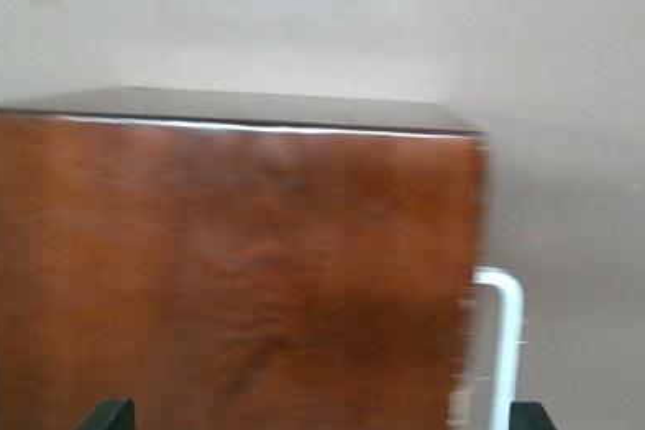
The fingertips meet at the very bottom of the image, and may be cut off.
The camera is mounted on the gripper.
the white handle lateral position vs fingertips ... right 11.6 cm
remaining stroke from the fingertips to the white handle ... 28.9 cm
